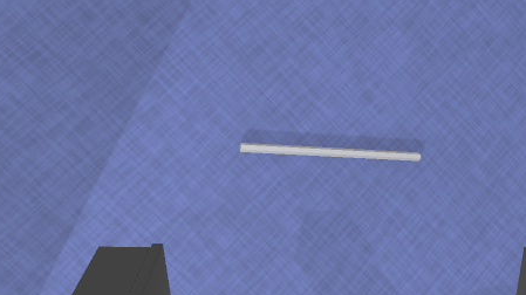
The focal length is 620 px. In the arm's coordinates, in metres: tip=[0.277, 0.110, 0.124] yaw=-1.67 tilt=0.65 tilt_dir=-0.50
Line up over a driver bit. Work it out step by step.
Driver bit: pixel (328, 151)
Spot straight below the gripper: (267, 246)
Error right in the image ≈ 0.023 m
Error up in the image ≈ 0.035 m
Image right, in the arm's axes = (cos(yaw), sin(yaw)) = (cos(-1.67), sin(-1.67)) = (-0.099, -0.995)
Image up, in the arm's axes = (-sin(yaw), cos(yaw)) = (0.995, -0.099)
Move = error right × image right + error up × image up = 0.023 × (-0.099, -0.995) + 0.035 × (0.995, -0.099) = (0.033, -0.026) m
Goal = tip + move = (0.277, 0.110) + (0.033, -0.026) = (0.310, 0.084) m
Distance to move = √(0.033² + (-0.026)²) = 0.042 m
Lined up before moving (within 0.02 m)? 0.042 ≥ 0.02, so no
